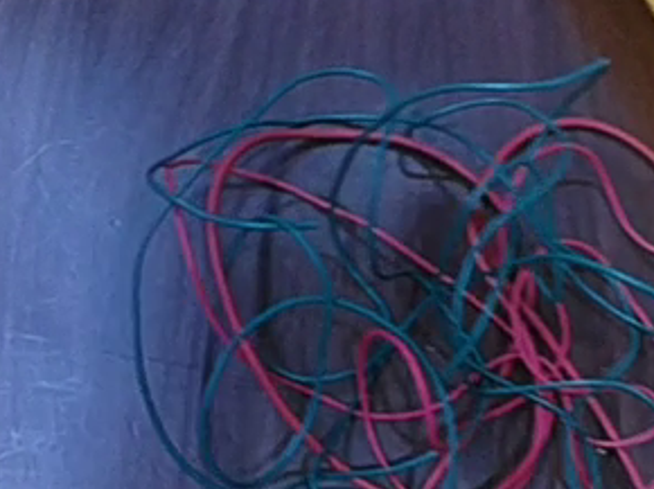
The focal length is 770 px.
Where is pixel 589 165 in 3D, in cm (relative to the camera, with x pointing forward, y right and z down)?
(25.3, 9.0, -2.7)

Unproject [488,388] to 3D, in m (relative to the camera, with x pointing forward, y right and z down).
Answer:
(0.220, 0.047, 0.043)

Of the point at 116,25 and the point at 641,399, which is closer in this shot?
the point at 641,399

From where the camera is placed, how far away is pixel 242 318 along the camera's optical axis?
9.02 inches

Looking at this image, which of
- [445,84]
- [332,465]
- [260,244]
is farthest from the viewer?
[445,84]

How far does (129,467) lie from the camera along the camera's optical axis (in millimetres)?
212

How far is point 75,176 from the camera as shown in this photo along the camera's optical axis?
0.791ft

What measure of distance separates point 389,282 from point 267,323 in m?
0.04

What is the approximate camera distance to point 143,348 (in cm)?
22.4

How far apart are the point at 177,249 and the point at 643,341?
0.499ft

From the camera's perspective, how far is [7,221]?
0.23 m

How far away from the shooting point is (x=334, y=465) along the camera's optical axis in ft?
0.71

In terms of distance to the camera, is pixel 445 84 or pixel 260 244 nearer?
pixel 260 244

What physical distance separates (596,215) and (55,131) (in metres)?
0.18

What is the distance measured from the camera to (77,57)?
0.26m

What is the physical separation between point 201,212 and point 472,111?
0.319 ft

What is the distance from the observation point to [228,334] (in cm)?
22.7

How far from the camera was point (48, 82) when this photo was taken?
252mm

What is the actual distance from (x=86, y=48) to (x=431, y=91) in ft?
0.40

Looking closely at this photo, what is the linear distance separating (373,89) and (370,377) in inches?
3.85

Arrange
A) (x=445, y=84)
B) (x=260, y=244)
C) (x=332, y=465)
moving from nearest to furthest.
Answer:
(x=332, y=465)
(x=260, y=244)
(x=445, y=84)

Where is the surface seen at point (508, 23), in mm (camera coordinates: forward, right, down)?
(270, 66, -82)
